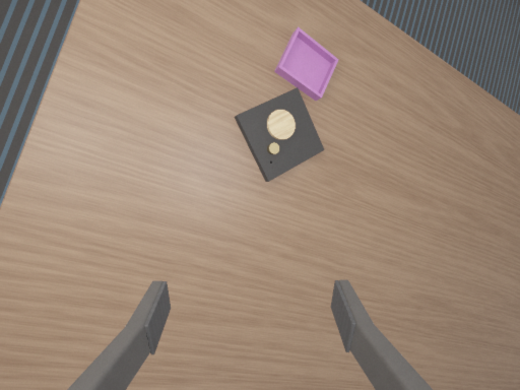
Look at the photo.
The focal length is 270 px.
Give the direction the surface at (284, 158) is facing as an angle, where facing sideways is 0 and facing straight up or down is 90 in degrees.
90 deg
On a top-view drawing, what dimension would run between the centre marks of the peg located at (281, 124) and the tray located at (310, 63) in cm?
12.5 cm
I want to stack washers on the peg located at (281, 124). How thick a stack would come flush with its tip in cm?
0.6 cm
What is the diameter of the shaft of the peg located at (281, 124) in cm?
5.0 cm
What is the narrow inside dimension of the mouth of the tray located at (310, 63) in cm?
7.3 cm
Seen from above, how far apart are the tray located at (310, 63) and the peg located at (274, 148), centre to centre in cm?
16.9 cm
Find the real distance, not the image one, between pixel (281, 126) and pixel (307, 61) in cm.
13.9 cm
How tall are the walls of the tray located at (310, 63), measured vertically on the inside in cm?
1.4 cm
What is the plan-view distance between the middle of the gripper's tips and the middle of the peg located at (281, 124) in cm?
22.1 cm
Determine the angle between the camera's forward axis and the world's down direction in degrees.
21 deg
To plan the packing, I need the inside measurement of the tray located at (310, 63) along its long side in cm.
8.5 cm
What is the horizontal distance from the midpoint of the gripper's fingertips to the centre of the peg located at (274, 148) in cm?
18.2 cm
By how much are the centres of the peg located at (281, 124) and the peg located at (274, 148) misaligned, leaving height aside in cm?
4.5 cm
